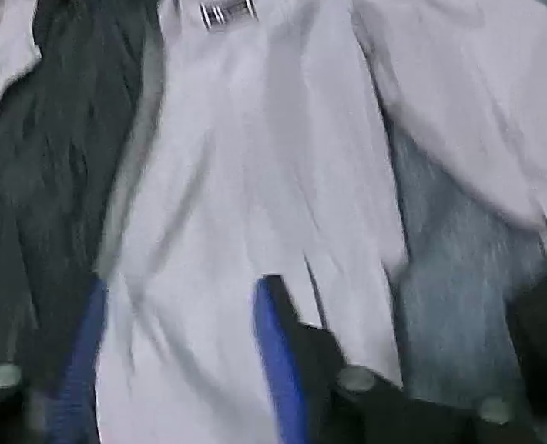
### How far would I have to move to get from pixel (113, 78) to pixel (167, 233) in a straight line in mm? A rough figure will do.
about 158 mm

### How far would I have to move to get from pixel (321, 23) to pixel (45, 123) in a straight line in mm? A rough figure will do.
about 247 mm

### How far would I have to move to get from pixel (292, 223) to pixel (136, 296) in a straight line in mm? A rough figure will do.
about 110 mm

### Answer this for the image: pixel (321, 23) closer to the camera than pixel (113, 78)? Yes or no?
yes

### Is pixel (406, 431) less than 40 mm away from where the picture was taken? Yes or no?
no

### Farther one, pixel (45, 123) or pixel (136, 296)?
pixel (45, 123)

### Tell me the distance from the camera to pixel (292, 223). I need it in mm. A rough figure will do.
about 292 mm

### Guess how far pixel (167, 233) is from the lens. I need it in mm. A rough figure will do.
about 305 mm

